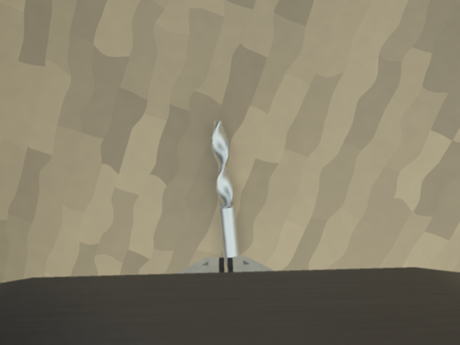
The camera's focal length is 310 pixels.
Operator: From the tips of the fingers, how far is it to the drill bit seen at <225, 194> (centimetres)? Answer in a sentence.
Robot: The drill bit seen at <225, 194> sits 7.3 centimetres from the gripper's fingertips.
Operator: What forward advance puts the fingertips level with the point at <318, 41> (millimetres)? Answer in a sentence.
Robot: The approach depth from the fingertips to the point at <318, 41> is about 79 millimetres.
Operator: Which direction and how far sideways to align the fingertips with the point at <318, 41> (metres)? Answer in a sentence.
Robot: The off-center distance of the point at <318, 41> from the gripper centerline is 0.049 metres to the right.
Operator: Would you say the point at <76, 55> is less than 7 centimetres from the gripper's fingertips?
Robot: nope
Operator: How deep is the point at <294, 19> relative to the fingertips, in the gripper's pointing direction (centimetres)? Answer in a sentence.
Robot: Ignoring sideways offset, the point at <294, 19> is ahead of the fingertips along the approach axis by 8.0 centimetres.
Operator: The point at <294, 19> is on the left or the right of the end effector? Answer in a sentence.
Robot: To reach the point at <294, 19>, the hand has to go right.
